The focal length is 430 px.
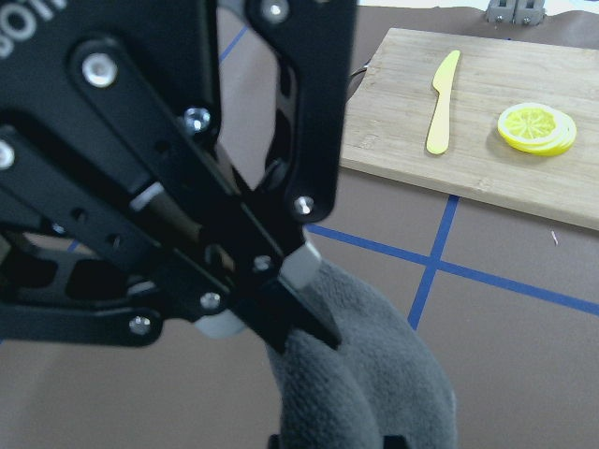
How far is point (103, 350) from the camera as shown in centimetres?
43.1

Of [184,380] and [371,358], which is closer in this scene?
[371,358]

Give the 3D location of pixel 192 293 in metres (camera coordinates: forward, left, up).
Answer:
(0.109, 0.027, -0.018)

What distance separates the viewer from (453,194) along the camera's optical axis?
1.455 ft

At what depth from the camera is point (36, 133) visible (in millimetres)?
81

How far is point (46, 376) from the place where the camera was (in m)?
0.43

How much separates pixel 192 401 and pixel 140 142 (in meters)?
0.35

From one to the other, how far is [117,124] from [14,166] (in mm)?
20

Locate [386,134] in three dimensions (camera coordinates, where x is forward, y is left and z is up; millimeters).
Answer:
(489, -97, 101)

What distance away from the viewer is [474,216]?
42.5cm

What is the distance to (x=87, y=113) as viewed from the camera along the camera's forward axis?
80 mm

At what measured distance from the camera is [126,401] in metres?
0.40

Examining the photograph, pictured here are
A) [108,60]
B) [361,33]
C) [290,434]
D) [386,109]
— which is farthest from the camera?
[361,33]

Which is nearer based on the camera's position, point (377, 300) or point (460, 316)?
point (377, 300)

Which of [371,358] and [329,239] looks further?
[329,239]

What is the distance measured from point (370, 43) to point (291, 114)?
22.45 inches

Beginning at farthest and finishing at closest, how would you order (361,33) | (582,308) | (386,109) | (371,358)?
(361,33)
(386,109)
(582,308)
(371,358)

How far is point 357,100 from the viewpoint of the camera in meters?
0.53

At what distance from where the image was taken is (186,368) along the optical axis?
0.40 m

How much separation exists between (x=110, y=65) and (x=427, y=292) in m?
0.36

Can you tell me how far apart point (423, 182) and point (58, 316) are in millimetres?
397

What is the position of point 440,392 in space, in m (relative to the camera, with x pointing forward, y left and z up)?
(0.159, -0.051, -0.062)

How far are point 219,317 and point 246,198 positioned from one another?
1.49 inches
